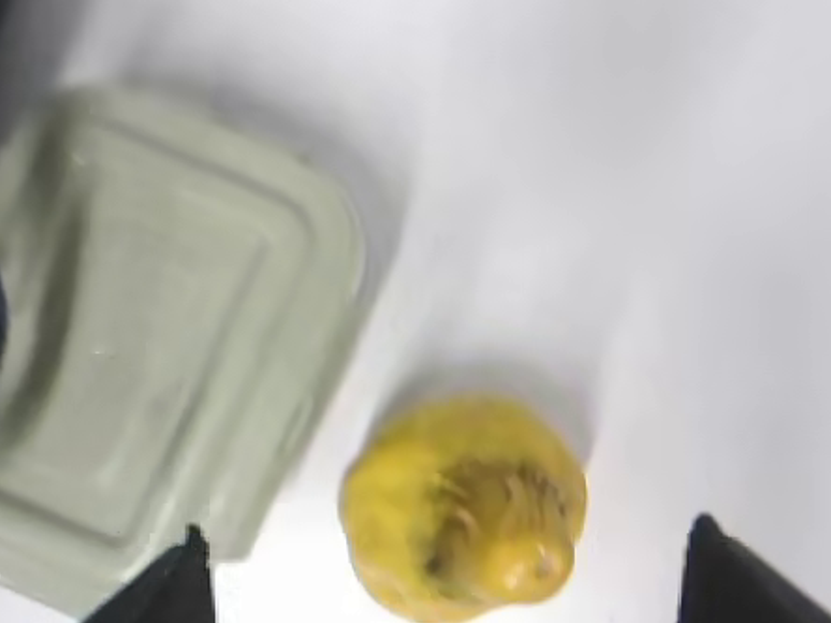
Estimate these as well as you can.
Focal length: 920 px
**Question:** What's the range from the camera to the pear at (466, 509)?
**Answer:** 25.9 cm

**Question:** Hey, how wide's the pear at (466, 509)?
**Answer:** 7.7 cm

